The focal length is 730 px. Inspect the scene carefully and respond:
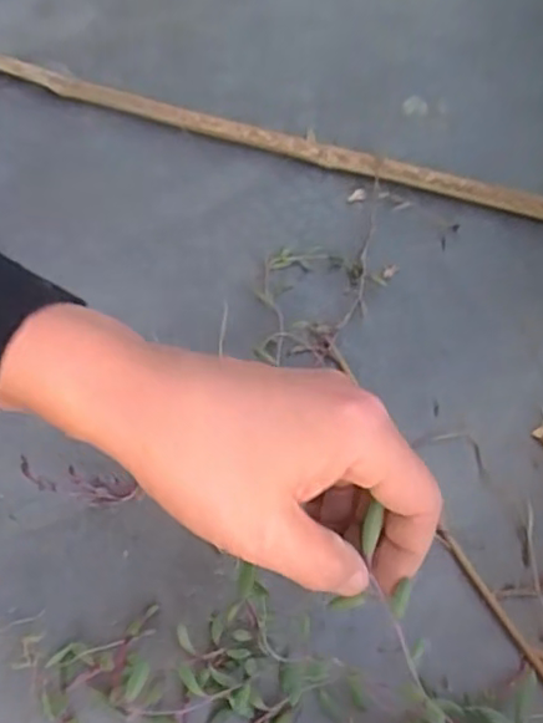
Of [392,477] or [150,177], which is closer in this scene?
[392,477]

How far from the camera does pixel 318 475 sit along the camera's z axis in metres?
0.234

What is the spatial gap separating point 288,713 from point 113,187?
0.324 m

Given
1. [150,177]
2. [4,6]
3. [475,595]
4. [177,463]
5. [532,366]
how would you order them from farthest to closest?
1. [4,6]
2. [150,177]
3. [532,366]
4. [475,595]
5. [177,463]

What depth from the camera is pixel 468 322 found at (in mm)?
416

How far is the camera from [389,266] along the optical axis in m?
0.429

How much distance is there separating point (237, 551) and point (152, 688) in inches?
5.03

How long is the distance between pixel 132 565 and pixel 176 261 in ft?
0.593

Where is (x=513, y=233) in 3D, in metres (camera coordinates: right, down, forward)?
(0.139, -0.068, 0.438)

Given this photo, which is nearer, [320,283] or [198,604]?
[198,604]

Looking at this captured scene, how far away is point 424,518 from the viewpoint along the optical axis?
0.824 ft

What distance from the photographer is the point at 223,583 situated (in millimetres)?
344

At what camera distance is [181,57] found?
52.8 centimetres

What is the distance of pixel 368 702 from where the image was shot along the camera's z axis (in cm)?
30.5

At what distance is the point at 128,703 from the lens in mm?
301

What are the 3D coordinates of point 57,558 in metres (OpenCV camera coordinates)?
(-0.106, 0.100, 0.356)

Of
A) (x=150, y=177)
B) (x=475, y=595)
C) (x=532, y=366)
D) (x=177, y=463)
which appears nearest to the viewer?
(x=177, y=463)

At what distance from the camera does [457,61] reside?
511 millimetres

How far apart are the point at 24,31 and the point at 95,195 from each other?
139 mm

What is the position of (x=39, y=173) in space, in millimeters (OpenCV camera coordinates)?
(-141, -107, 479)

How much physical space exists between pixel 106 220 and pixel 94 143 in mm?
56

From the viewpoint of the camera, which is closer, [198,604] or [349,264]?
[198,604]

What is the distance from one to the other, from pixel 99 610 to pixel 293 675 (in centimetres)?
10.0
